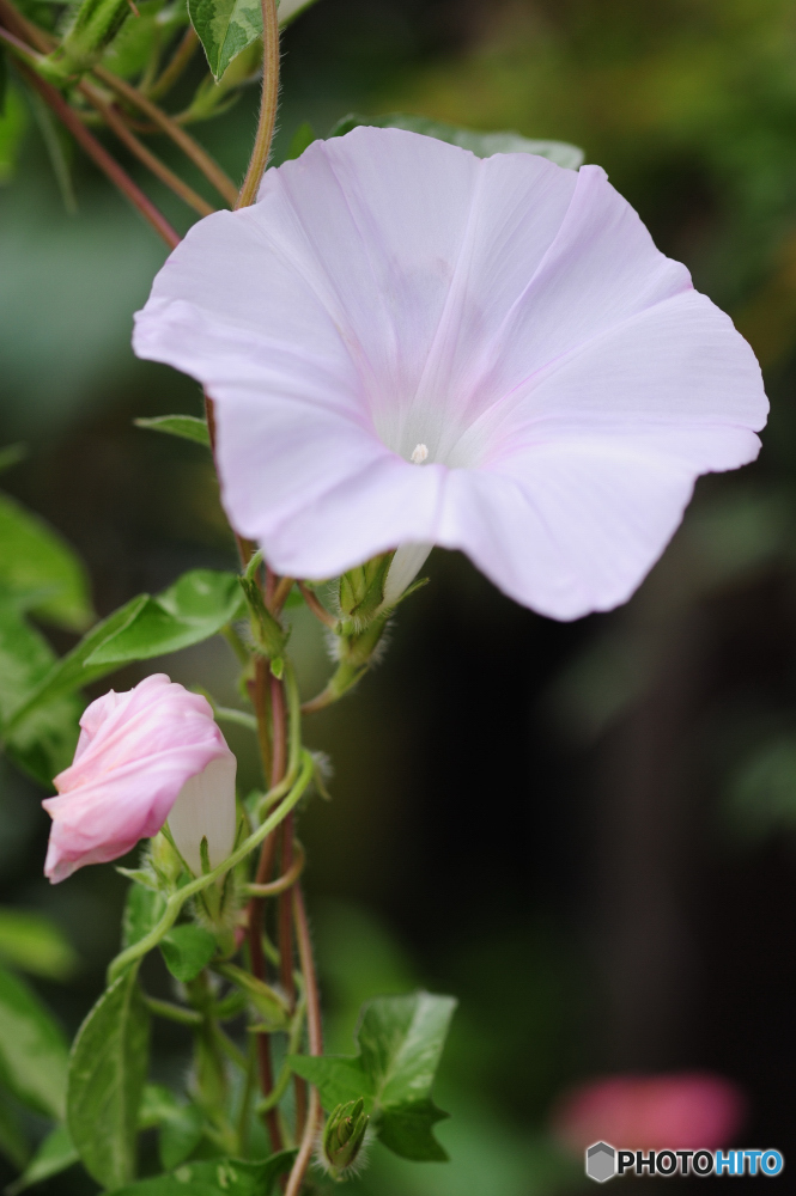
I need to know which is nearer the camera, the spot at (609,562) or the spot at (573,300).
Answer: The spot at (609,562).
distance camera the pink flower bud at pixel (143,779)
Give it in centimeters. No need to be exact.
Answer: Around 17 cm.
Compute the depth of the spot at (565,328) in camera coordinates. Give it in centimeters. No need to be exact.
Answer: Around 19 cm.
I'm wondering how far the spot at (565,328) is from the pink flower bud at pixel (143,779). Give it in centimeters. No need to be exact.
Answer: Around 7 cm.
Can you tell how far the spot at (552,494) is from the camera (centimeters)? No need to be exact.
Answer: Around 17 cm.
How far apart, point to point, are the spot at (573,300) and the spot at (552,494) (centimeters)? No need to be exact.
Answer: Around 3 cm.
